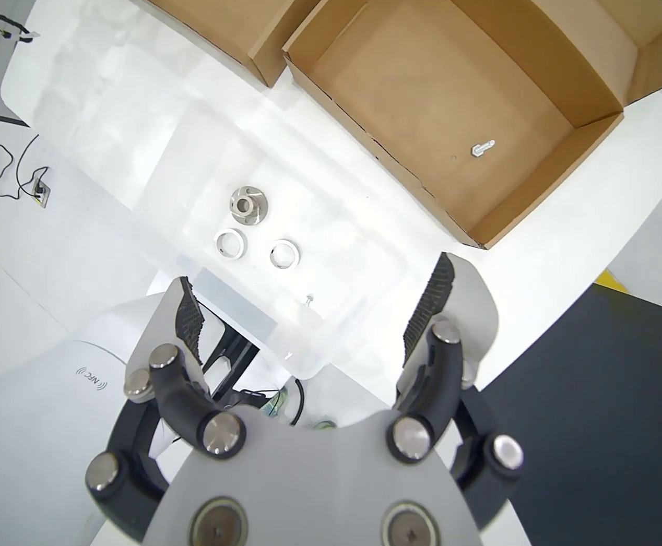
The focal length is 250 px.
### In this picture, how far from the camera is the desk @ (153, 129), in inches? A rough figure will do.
~14 inches.

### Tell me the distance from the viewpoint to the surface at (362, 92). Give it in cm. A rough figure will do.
~31 centimetres.

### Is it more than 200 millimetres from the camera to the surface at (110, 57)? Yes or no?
Yes.

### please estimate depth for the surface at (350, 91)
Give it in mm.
~313 millimetres.

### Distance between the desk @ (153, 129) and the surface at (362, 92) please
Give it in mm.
~309 millimetres.

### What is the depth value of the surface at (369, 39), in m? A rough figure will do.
~0.30 metres.

